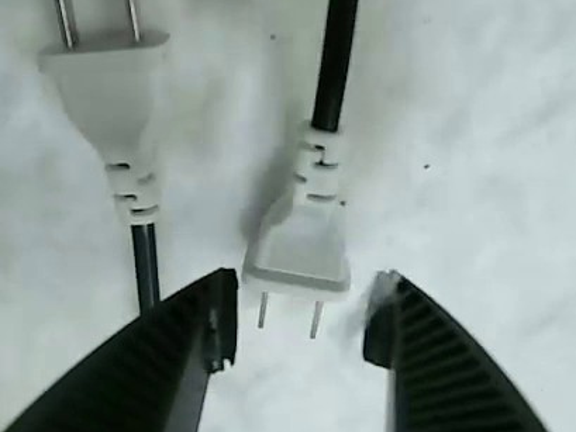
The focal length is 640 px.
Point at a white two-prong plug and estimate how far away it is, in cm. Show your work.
Position in the image: (296, 256)
Endpoints: (292, 294), (328, 133)
Span in the image = sqrt((328 - 292)**2 + (294 - 133)**2) = 165 px
Actual span ~ 3.7 cm
Depth = focal length * actual span / span in the image = 640 * 3.7 / 165 = 14.4 cm
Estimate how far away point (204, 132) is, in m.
0.138
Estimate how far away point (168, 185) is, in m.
0.143
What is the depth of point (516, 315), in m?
0.159
